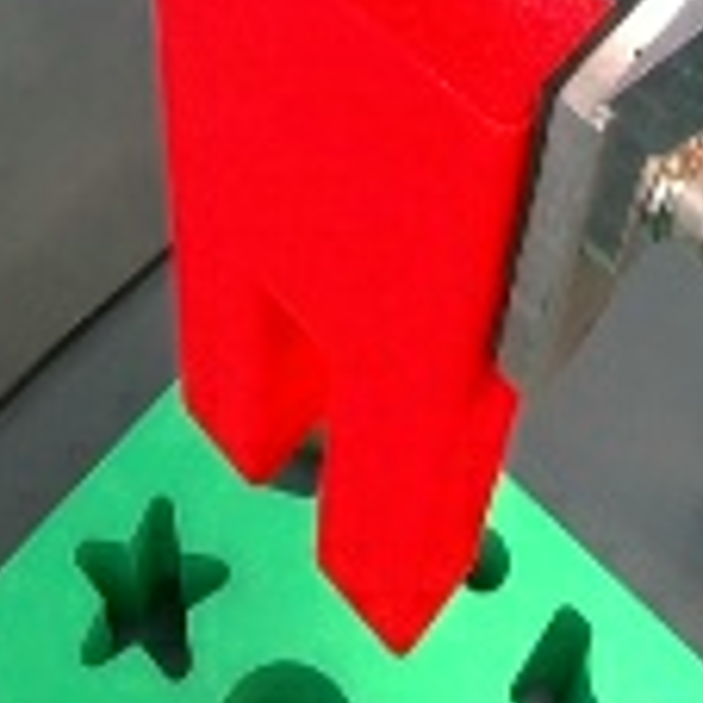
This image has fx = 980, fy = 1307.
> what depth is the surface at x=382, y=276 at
13.9 cm
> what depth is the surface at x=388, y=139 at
12.6 cm
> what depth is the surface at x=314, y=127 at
13.5 cm
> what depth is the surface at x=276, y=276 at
16.0 cm
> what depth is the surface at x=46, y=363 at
44.1 cm
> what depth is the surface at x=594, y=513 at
43.1 cm
